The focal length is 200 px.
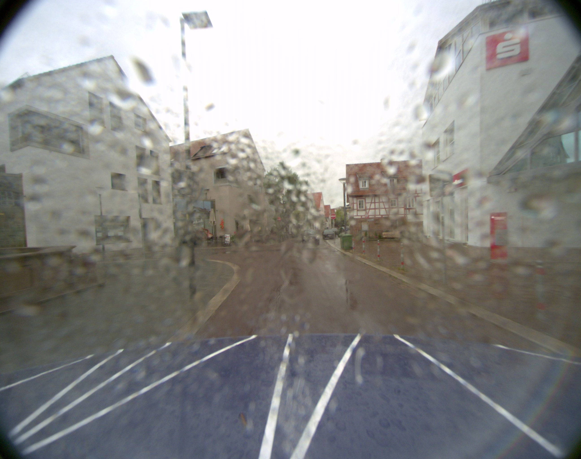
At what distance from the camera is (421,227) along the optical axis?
23821 millimetres

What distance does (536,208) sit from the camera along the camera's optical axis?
7.41 metres

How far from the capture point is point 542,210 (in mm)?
7351

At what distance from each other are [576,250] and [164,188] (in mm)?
27529

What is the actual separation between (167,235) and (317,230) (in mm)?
52592

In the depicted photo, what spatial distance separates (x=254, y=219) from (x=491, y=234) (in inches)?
1036

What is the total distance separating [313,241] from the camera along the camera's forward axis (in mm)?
19988

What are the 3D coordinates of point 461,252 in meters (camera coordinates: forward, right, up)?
(9.67, 8.07, -0.99)

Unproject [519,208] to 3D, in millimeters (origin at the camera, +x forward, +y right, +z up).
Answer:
(7564, 8446, 842)

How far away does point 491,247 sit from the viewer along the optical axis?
7.90 metres

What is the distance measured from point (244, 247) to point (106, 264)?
1001 cm

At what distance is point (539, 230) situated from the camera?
742 centimetres

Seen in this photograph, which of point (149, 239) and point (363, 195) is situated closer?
point (149, 239)

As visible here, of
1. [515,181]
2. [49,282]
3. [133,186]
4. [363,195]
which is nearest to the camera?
[49,282]

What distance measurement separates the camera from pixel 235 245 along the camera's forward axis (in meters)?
19.3

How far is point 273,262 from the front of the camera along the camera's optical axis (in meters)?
10.3

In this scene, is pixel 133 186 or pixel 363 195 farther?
pixel 363 195

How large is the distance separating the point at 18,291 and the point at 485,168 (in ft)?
47.3

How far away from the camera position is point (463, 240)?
9614 mm

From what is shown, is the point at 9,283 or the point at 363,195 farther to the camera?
the point at 363,195

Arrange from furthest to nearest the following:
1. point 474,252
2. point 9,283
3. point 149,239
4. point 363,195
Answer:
point 363,195 → point 149,239 → point 474,252 → point 9,283

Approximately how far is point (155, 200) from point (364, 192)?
938 inches

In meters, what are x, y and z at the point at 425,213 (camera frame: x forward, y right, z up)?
(15.63, 10.26, 1.36)
